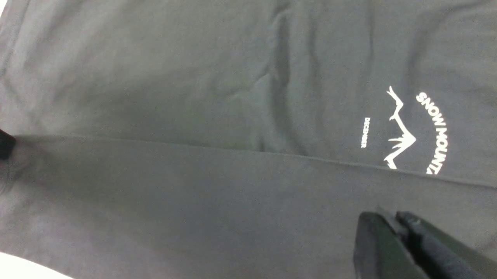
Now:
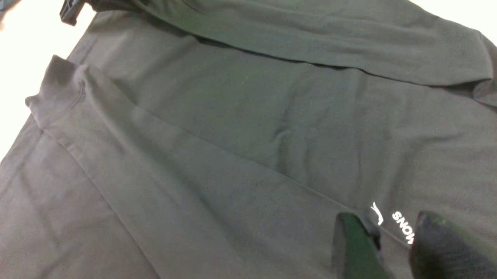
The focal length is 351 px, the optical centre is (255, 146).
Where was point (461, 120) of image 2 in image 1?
out of view
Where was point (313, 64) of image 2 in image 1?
out of view
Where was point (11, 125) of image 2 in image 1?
out of view
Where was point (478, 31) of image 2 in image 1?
out of view
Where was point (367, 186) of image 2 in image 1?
[384, 69]
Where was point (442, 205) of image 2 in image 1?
[468, 80]
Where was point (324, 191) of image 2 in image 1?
[335, 79]
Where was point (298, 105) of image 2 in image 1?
out of view
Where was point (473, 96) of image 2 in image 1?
out of view
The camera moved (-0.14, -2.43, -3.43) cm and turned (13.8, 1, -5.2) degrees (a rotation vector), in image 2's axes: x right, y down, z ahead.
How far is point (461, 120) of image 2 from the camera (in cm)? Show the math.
Same point in image 1: out of view, so can't triangulate
Depth: about 41.0 cm
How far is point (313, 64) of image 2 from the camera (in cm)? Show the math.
Same point in image 1: out of view, so can't triangulate
Depth: about 46.2 cm
